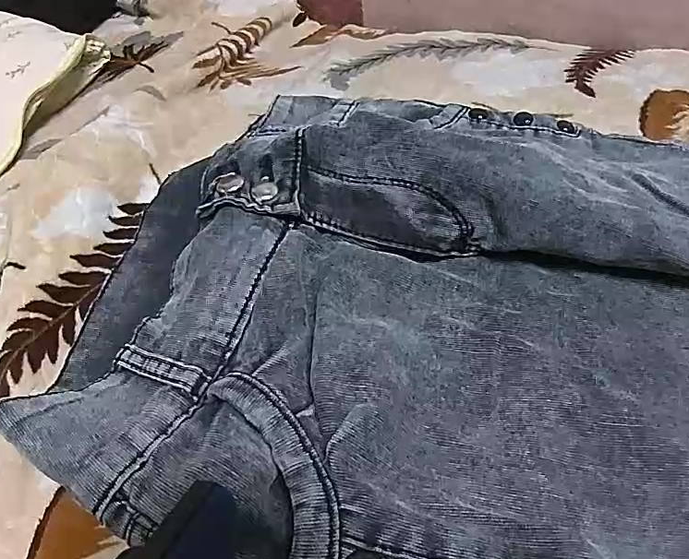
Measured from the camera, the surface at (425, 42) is 0.55 m away.
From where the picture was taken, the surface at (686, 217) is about 0.29 m away.
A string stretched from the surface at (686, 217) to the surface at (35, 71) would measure 0.56 m.
